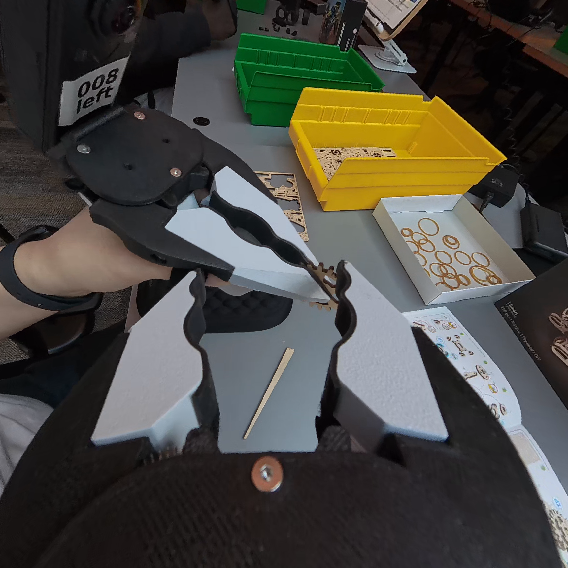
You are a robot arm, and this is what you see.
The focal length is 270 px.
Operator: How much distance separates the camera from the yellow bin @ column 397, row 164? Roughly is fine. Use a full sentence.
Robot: From the lens, the yellow bin @ column 397, row 164 is about 0.39 metres away.
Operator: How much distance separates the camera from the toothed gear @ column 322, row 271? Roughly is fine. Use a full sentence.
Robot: From the lens, the toothed gear @ column 322, row 271 is about 0.16 metres away.
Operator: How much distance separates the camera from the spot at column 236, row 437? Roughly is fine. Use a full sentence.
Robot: From the lens, the spot at column 236, row 437 is about 0.25 metres away.
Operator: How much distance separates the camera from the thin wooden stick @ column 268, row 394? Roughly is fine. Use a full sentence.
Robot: From the lens, the thin wooden stick @ column 268, row 394 is about 0.27 metres away.
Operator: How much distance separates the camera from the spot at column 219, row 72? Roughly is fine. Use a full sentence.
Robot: From the lens, the spot at column 219, row 72 is about 0.72 metres away.
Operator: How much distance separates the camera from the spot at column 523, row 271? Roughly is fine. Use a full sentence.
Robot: From the lens, the spot at column 523, row 271 is about 0.41 metres away.
